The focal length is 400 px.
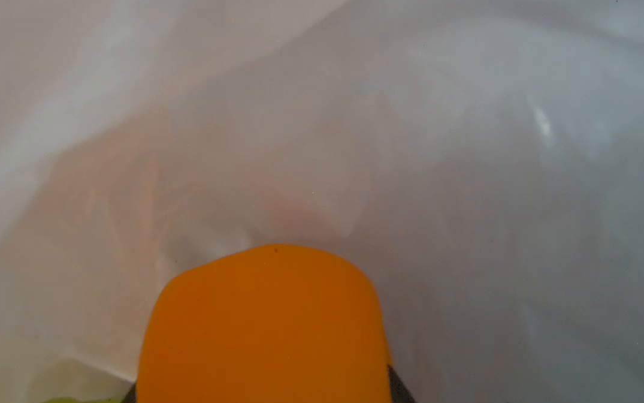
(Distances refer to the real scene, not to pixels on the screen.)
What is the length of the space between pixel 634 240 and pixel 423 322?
54 mm

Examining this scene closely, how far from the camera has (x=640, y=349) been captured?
0.104 metres

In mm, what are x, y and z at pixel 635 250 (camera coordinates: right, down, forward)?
(71, 10, 105)

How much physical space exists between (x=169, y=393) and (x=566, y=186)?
0.338 feet

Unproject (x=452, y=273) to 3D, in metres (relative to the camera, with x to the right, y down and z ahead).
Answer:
(0.036, 0.018, 0.123)

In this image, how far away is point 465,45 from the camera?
12.5 centimetres

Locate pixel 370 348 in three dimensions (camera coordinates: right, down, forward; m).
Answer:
(0.008, 0.025, 0.078)

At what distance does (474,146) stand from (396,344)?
0.194 ft

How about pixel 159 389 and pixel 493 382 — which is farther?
pixel 493 382

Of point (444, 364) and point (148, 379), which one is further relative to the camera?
point (444, 364)

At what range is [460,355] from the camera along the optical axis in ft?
0.396

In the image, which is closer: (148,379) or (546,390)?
(148,379)

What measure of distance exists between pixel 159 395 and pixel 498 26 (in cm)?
12.3

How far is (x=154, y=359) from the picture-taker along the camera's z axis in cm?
7.5

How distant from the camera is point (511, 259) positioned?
11.6 cm

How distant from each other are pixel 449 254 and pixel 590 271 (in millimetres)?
32

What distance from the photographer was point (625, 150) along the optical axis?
106 millimetres

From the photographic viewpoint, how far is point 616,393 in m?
0.105

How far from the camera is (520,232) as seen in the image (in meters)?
0.116

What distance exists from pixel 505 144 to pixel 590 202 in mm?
23

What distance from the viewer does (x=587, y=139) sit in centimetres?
11.0
